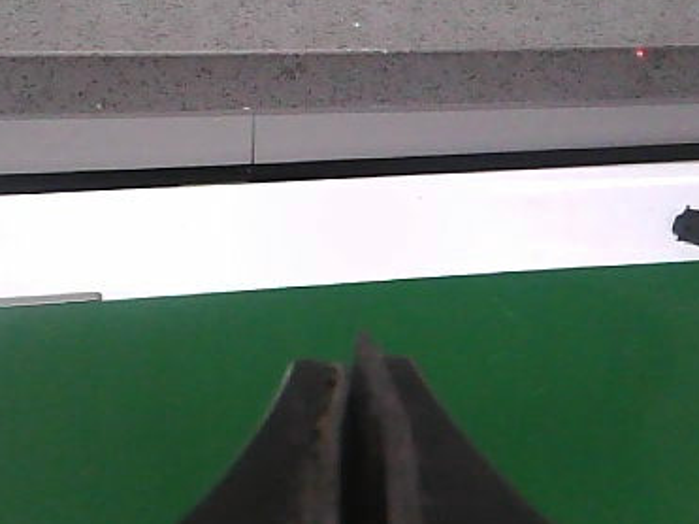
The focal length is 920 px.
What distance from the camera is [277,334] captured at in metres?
0.39

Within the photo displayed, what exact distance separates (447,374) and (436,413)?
0.28 meters

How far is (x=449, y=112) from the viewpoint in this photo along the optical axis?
581mm

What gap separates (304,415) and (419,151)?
1.674ft

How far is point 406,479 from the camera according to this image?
0.291ft

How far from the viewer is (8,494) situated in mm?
328

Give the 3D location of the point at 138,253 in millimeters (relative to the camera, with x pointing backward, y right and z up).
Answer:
(-526, -120, 5)

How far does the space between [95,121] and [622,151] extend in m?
0.35

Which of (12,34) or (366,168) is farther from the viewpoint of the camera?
(366,168)

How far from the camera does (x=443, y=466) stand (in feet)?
0.30

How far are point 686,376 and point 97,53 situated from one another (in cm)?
34.2

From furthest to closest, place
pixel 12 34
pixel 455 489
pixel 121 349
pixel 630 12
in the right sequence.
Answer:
pixel 630 12 > pixel 12 34 > pixel 121 349 > pixel 455 489

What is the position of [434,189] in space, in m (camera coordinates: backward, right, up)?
(-0.594, 0.055, 0.047)

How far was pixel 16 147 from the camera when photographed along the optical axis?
0.55 meters

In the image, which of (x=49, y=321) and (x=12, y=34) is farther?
(x=12, y=34)

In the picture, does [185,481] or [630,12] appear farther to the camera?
[630,12]

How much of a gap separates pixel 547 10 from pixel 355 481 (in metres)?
0.52

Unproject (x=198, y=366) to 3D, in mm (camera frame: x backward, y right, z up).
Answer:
(-378, -61, -42)

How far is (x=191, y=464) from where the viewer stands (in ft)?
1.12

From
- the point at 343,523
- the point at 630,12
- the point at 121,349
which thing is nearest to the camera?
the point at 343,523

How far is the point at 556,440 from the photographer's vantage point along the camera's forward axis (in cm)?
36.4

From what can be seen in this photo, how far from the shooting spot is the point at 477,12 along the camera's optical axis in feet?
1.90

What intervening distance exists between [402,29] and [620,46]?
13.4 cm
